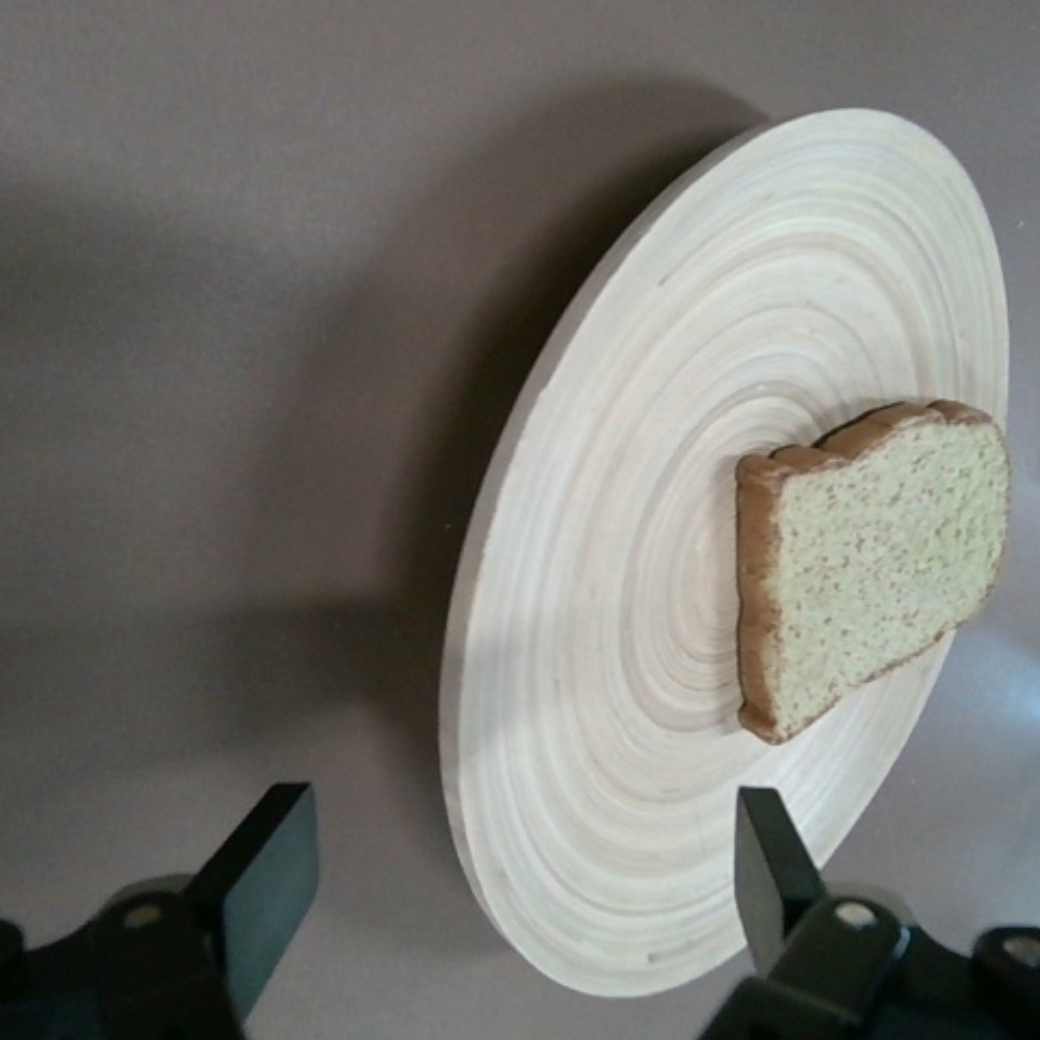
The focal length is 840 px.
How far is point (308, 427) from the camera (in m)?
0.194
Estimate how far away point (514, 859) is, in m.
0.232
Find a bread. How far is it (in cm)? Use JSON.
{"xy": [863, 562], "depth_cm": 33.2}
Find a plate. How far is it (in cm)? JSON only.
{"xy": [614, 648], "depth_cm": 27.3}
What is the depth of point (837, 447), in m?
0.318
